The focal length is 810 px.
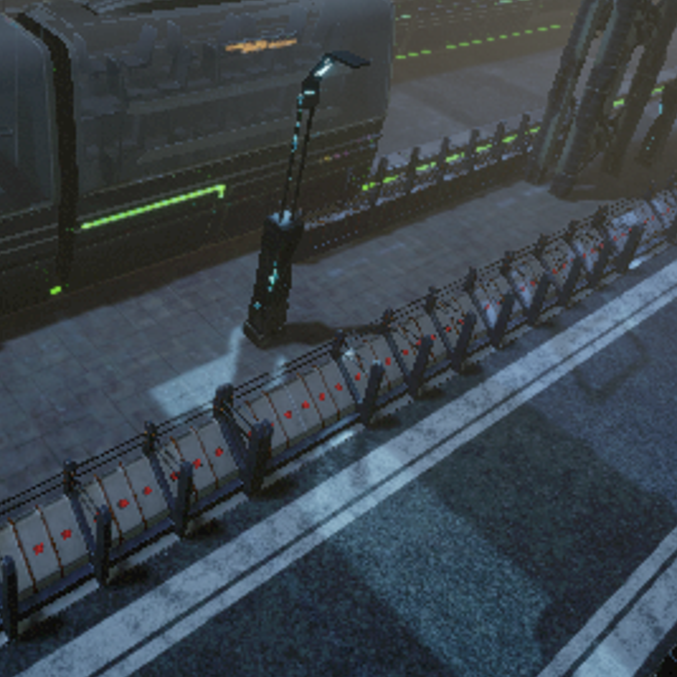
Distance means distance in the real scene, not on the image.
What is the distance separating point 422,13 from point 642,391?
1744 centimetres

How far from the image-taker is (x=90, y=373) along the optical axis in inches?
526

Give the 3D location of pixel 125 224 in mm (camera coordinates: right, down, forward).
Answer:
(-3915, -2110, 14445)

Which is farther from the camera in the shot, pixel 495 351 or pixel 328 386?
pixel 495 351

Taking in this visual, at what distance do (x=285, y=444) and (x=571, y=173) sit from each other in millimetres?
12149

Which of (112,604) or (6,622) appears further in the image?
(112,604)

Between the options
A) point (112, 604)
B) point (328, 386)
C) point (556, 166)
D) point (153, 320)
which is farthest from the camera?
point (556, 166)

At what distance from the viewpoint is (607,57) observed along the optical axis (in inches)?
754

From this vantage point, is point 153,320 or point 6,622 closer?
point 6,622

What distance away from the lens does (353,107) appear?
18858 millimetres

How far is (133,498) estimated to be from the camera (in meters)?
11.2

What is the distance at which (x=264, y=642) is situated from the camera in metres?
10.8

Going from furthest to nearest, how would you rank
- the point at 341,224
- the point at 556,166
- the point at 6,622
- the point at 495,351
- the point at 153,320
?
the point at 556,166
the point at 341,224
the point at 495,351
the point at 153,320
the point at 6,622

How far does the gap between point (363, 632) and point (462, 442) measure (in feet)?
12.7

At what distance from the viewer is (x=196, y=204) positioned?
1548 cm

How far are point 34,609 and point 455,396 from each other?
7.61m

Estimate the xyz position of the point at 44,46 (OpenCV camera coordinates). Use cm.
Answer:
(-460, -453, 1164)

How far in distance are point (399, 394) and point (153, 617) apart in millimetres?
5533

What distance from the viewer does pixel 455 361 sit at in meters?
15.2

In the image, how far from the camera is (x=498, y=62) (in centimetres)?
3295

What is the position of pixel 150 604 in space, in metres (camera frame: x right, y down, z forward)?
(-2.37, 3.14, 10.74)

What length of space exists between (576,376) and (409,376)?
11.5 ft

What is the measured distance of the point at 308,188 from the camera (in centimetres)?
1788
